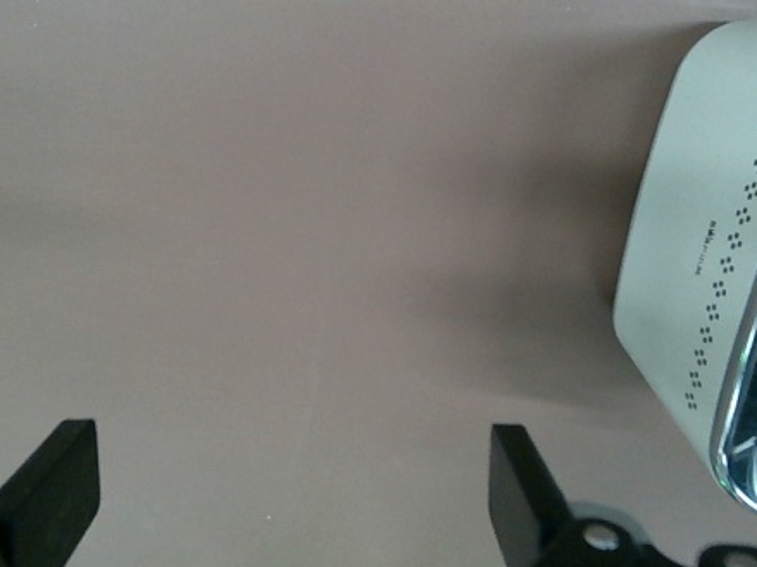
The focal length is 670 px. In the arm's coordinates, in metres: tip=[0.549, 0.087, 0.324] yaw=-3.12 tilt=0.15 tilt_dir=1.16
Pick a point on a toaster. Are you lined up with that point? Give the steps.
Toaster: at (756, 286)
Going straight down, the gripper lands at: (353, 164)
Error right in the image ≈ 0.196 m
Error up in the image ≈ -0.023 m
Image right, in the arm's axes = (cos(yaw), sin(yaw)) = (cos(-3.12), sin(-3.12)) = (-1.000, -0.022)
Image up, in the arm's axes = (-sin(yaw), cos(yaw)) = (0.022, -1.000)
Move = error right * image right + error up * image up = 0.196 * (-1.000, -0.022) + (-0.023) * (0.022, -1.000) = (-0.197, 0.019) m
Goal = tip + move = (0.549, 0.087) + (-0.197, 0.019) = (0.352, 0.106) m
Length of the move = sqrt((-0.197)^2 + 0.019^2) = 0.198 m
Lined up (within 0.02 m)? 0.198 >= 0.02, so no
